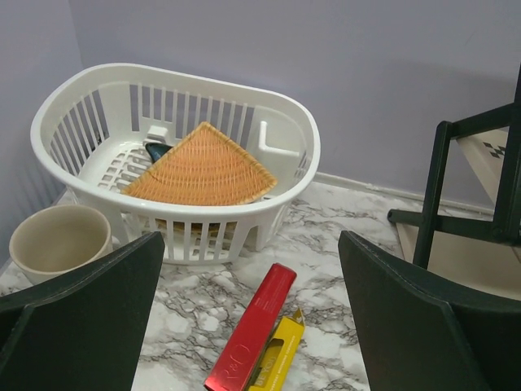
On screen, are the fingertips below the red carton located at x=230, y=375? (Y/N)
N
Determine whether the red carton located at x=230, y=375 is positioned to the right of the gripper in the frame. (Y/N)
N
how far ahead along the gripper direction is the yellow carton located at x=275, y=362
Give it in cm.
approximately 1.3 cm
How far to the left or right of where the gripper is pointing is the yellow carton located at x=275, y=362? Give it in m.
right by 0.022 m
